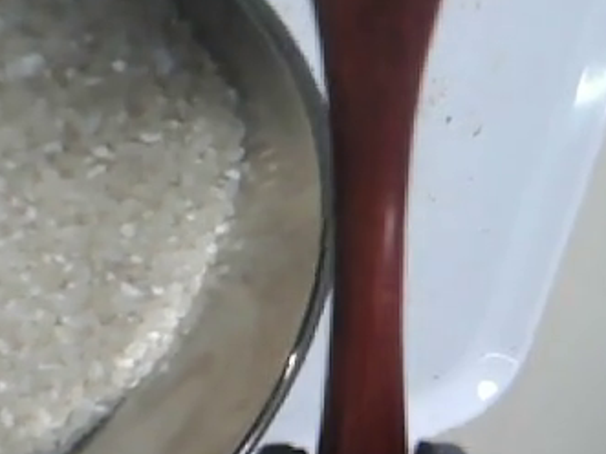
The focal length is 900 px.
Compared with point (284, 381), is point (357, 218) farther from the camera?
[a] Yes [b] No
b
Compared with point (26, 334), is point (288, 24) farther from the camera?
[a] Yes [b] No
a
Compared with point (88, 414), is point (63, 74) farther from the camera?
[a] Yes [b] No
b
